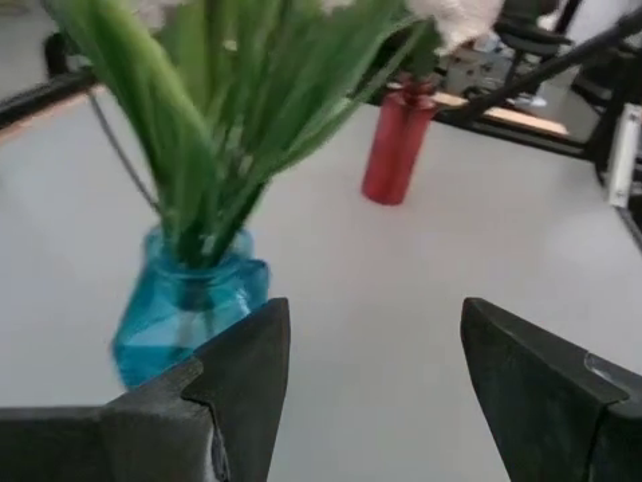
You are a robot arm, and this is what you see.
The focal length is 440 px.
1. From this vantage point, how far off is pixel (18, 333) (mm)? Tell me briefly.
Roughly 287 mm.
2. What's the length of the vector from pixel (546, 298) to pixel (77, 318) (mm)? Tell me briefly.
The distance is about 395 mm.
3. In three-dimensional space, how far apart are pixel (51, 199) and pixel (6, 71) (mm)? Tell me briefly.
Just about 2770 mm.
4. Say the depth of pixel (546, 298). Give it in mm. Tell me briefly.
Depth: 402 mm.
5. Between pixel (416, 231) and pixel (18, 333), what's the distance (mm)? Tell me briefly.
Around 347 mm, point to point.
